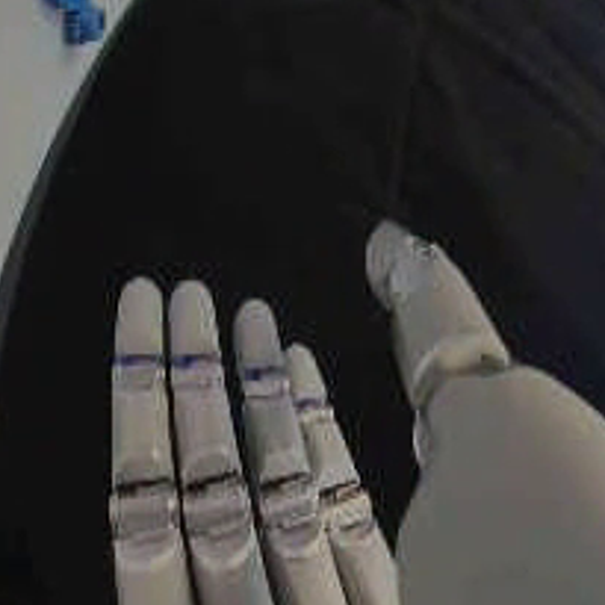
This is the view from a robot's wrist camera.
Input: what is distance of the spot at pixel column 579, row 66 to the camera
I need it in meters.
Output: 0.897
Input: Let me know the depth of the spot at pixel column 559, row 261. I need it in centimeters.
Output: 69.9
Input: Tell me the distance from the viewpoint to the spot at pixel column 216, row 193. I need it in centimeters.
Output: 59.8
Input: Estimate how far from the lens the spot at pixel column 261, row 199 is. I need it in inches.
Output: 24.0
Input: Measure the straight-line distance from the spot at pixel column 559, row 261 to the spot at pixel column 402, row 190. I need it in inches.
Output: 14.0
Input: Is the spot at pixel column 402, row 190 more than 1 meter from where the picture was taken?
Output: nope
